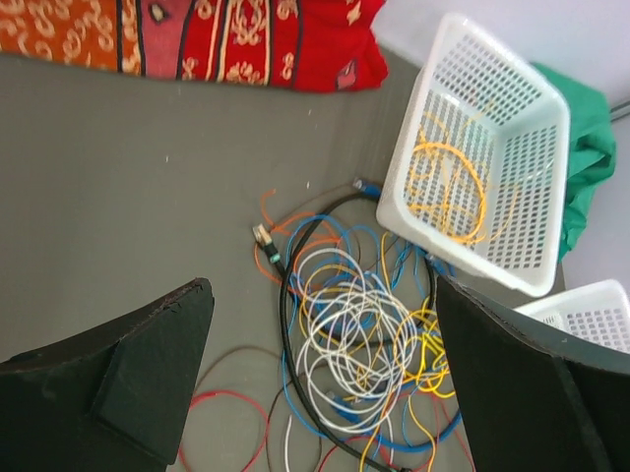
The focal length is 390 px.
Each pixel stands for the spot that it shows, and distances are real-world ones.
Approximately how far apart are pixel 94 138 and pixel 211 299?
0.305 metres

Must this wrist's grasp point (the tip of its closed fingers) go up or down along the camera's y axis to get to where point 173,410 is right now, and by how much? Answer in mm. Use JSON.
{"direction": "down", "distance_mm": 32}

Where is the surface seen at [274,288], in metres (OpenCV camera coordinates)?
(-0.051, 0.057, 0.426)

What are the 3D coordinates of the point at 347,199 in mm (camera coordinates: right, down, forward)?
(36, -49, 505)

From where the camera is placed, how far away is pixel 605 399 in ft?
0.192

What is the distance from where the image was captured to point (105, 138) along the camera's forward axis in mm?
373

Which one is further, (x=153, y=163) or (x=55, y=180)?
(x=153, y=163)

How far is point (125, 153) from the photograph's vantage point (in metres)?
0.380

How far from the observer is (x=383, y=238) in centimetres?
52.4

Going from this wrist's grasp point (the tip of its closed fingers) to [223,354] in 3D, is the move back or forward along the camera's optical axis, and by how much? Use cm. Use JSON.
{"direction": "forward", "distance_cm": 23.1}

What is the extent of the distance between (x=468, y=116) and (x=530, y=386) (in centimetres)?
65.2

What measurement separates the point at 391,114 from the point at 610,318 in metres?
0.501

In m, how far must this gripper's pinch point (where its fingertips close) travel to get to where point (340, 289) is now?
0.313

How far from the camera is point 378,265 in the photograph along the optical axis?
20.04 inches

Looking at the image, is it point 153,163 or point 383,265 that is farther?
point 383,265

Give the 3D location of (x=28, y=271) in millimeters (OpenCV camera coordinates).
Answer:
(-242, 29, 315)

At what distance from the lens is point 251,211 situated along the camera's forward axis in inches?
17.14

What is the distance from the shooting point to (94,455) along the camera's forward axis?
0.076 metres

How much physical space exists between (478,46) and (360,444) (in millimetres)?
570

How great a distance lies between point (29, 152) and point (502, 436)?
40.7 centimetres

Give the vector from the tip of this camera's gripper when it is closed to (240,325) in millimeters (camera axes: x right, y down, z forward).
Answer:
(-83, 73, 247)

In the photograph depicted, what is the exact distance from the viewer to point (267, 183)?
45.6cm

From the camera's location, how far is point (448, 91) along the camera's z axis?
63.3 centimetres

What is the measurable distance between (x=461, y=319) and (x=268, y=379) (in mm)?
316

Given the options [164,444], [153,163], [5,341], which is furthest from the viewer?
[153,163]

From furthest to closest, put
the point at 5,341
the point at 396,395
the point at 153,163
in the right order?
the point at 396,395, the point at 153,163, the point at 5,341

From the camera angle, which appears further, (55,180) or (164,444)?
(55,180)
